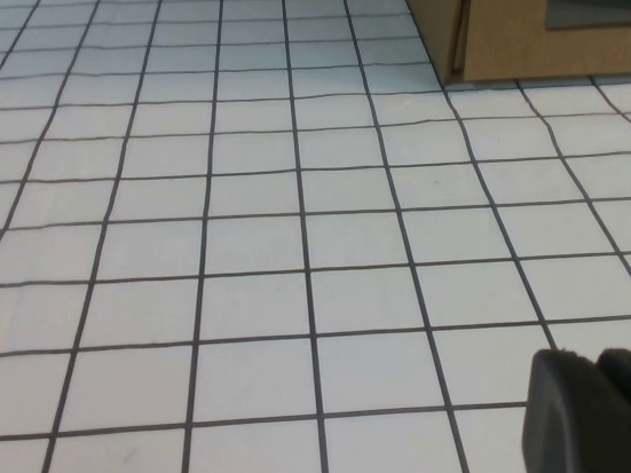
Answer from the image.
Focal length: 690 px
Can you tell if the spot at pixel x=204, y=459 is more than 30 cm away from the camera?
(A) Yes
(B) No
(B) No
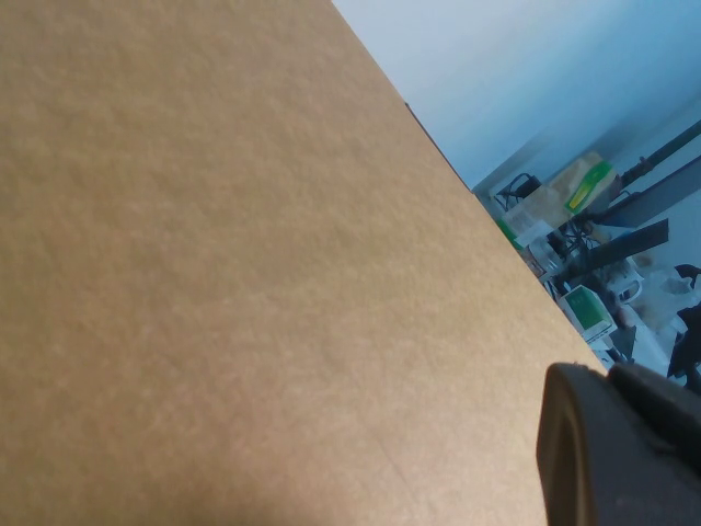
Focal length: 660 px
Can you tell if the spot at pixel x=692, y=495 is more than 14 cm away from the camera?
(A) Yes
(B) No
(B) No
